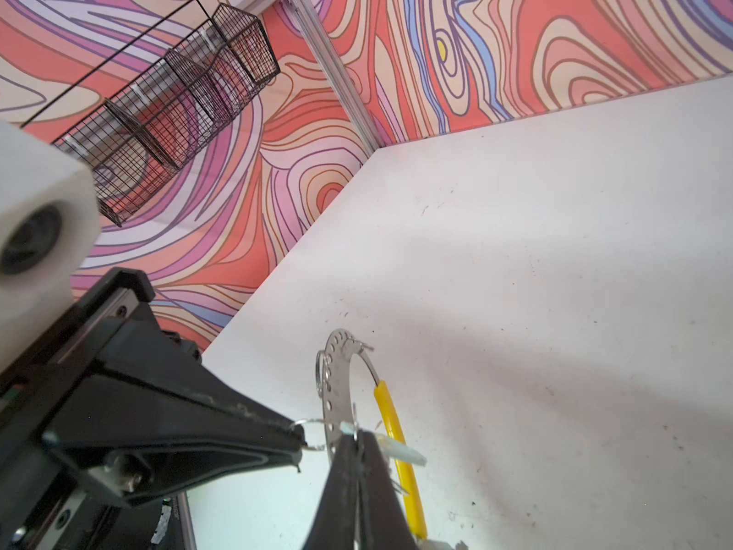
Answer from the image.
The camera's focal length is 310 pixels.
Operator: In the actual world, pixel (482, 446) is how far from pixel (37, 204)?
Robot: 11.1 inches.
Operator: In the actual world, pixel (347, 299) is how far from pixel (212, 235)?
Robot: 14.4 inches.
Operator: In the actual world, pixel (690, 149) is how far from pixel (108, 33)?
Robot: 31.8 inches.
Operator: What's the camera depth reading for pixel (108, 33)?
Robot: 19.2 inches.
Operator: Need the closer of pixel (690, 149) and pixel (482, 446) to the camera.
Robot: Pixel (482, 446).
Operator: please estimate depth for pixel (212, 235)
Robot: 25.2 inches.
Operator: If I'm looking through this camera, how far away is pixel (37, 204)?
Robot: 2.6 inches.
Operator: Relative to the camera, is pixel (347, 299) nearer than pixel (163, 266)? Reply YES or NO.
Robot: YES.
